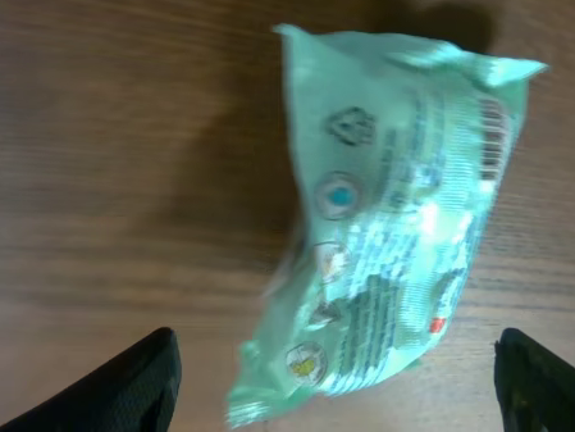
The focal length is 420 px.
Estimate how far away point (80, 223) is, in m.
0.14
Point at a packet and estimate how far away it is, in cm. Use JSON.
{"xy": [406, 107], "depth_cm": 10.4}
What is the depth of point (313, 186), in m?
0.10
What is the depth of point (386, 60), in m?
0.11
